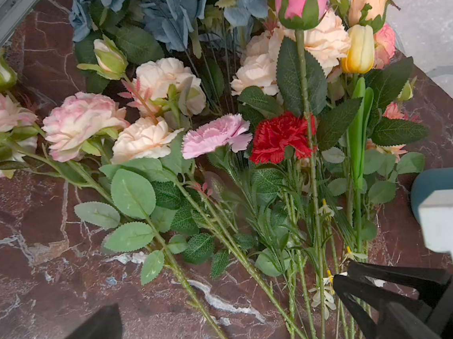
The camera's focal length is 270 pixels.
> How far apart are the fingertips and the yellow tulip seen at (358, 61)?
~0.251 metres
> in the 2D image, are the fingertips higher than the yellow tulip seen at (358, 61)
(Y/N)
N
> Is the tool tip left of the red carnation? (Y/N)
Y
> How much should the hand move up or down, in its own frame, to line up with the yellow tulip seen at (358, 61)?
0.057 metres up
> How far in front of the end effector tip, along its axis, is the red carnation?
~0.166 metres
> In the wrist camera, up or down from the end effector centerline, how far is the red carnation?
0.006 metres up
